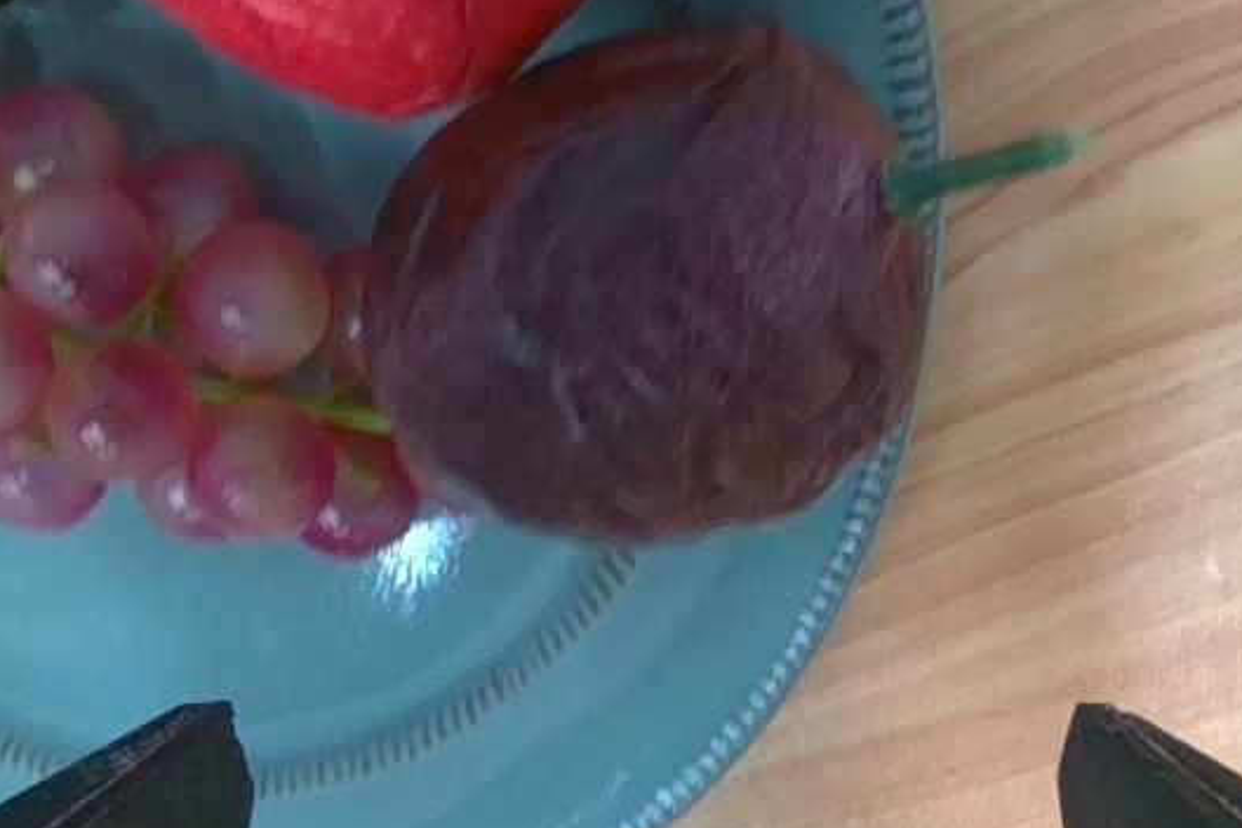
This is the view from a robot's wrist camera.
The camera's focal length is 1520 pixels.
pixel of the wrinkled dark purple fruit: (652, 276)
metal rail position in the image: metal rail not found
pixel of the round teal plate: (121, 629)
